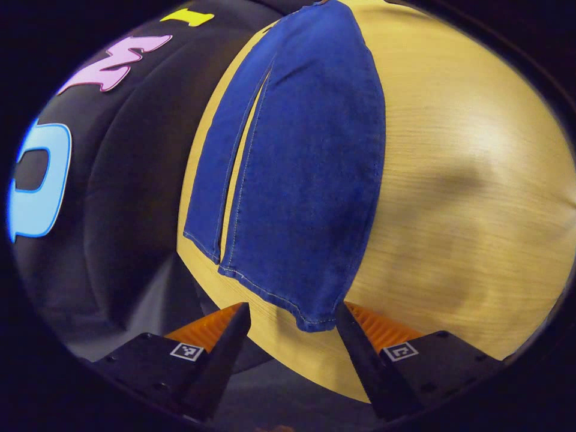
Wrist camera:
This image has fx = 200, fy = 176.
1. Depth estimate for the spot at (352, 83), please. (Unit: millimeters)
132 millimeters.
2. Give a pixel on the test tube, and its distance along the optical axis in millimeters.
I can't see the test tube here.
3. If I'm looking through this camera, how far away is the jeans seen at (303, 156) (millimeters)?
170 millimeters.
